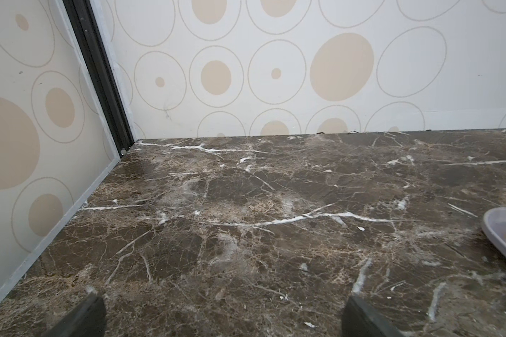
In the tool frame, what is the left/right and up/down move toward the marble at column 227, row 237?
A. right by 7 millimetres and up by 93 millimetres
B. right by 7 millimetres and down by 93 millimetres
B
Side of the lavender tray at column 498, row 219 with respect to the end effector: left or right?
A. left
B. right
B
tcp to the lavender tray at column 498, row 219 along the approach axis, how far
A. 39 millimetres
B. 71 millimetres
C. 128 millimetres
C
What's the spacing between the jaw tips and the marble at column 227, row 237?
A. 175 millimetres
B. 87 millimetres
A
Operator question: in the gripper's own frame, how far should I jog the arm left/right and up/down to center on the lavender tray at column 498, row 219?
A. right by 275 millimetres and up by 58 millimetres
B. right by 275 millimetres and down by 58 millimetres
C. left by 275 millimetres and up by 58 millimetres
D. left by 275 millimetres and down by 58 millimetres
B
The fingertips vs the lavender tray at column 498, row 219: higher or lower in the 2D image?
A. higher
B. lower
B
